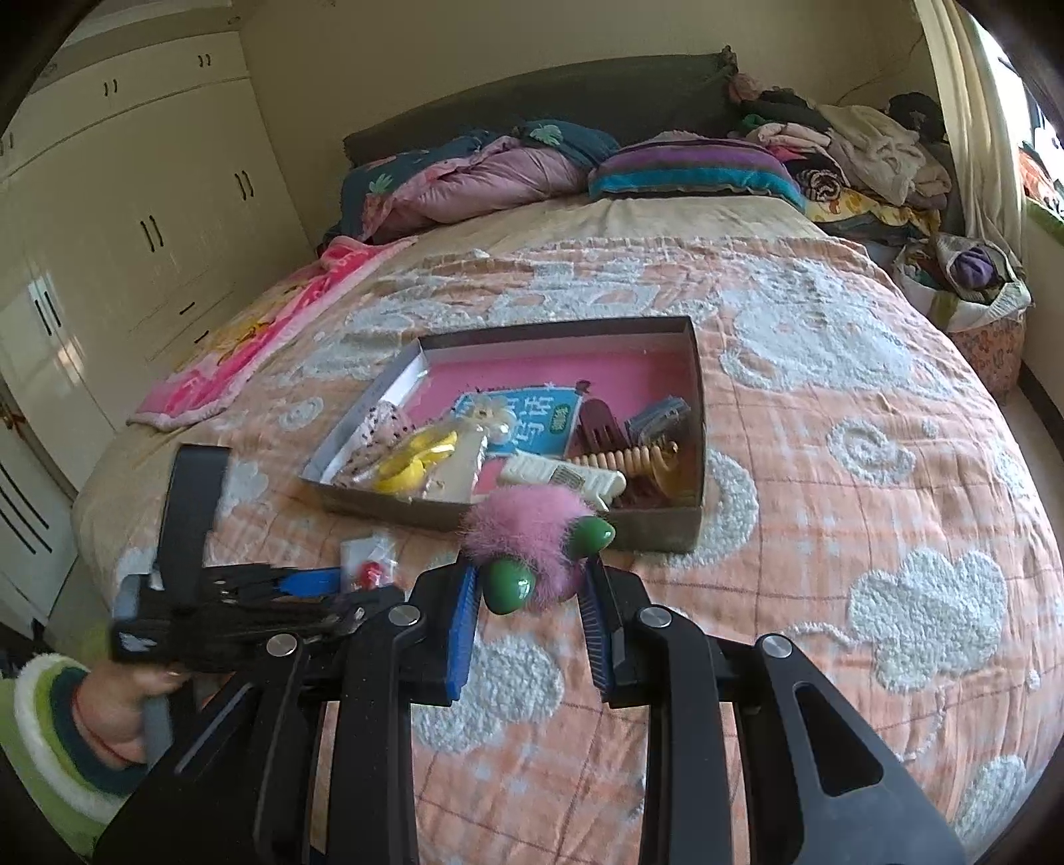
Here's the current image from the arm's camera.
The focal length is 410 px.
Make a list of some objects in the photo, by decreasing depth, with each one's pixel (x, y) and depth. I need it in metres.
1. pink blanket: [515, 177], 1.134 m
2. purple striped pillow: [673, 162], 0.897 m
3. pink blanket: [209, 382], 0.672 m
4. cardboard box: [630, 364], 0.369 m
5. blue packet: [546, 416], 0.338 m
6. yellow hair claw clip: [405, 470], 0.261 m
7. wooden massage roller: [659, 463], 0.241 m

